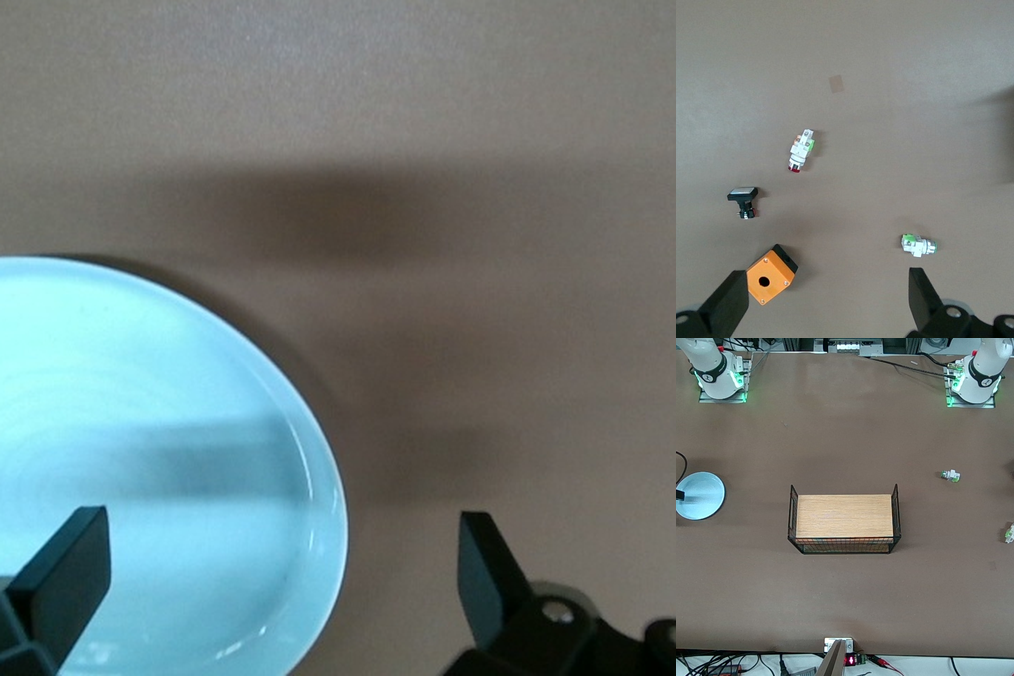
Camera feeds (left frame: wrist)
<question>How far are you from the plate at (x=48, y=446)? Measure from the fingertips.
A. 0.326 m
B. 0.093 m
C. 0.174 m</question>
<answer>B</answer>
